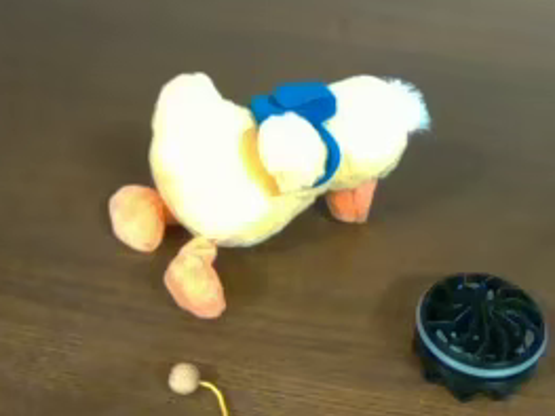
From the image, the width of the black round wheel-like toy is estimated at 0.051 m.
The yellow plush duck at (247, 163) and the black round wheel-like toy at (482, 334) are 0.116 m apart.
